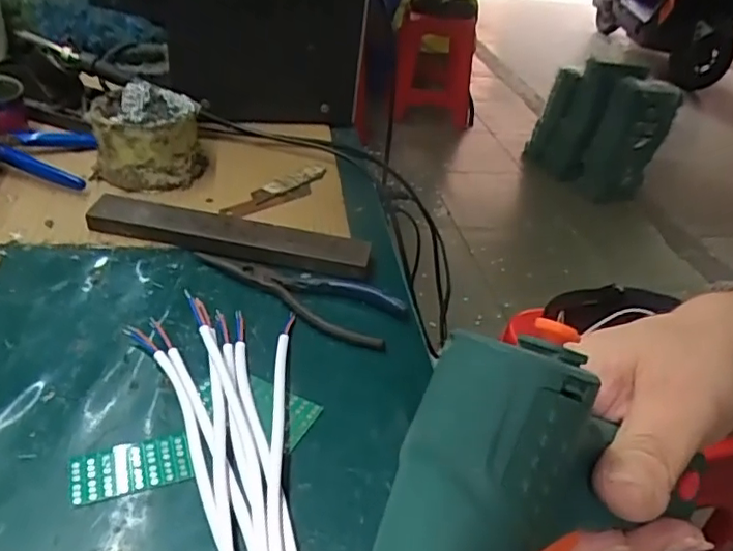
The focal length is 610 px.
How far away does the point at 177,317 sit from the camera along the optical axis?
401 millimetres

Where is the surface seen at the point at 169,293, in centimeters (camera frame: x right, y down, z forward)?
(-13.5, 1.2, 41.6)

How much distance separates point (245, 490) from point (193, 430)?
0.157ft

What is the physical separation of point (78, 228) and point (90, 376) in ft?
0.517

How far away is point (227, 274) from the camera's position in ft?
1.437

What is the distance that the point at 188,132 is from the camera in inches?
20.15

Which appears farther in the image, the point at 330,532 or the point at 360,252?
the point at 360,252

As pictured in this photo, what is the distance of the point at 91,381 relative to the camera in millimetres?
348

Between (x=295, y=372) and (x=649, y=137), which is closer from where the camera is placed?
(x=295, y=372)

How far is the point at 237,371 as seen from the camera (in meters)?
0.358

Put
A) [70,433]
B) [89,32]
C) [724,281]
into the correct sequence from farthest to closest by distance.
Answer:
1. [724,281]
2. [89,32]
3. [70,433]

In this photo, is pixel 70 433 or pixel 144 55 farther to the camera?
pixel 144 55

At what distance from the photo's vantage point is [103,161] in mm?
507

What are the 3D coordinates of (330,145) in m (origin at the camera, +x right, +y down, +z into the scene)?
(-0.035, -0.129, 0.604)

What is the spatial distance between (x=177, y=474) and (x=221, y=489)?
0.084ft

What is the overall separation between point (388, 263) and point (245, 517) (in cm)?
22.8

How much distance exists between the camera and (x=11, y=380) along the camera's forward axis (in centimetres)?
34.3

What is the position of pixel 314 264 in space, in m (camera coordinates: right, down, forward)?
(-0.038, -0.008, 0.447)

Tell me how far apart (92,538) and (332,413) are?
0.132m

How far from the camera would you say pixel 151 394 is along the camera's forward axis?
0.345m

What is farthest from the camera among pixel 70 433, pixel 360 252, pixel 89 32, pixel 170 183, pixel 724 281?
pixel 724 281

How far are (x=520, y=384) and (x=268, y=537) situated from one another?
0.176m

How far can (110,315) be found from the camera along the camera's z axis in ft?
1.302
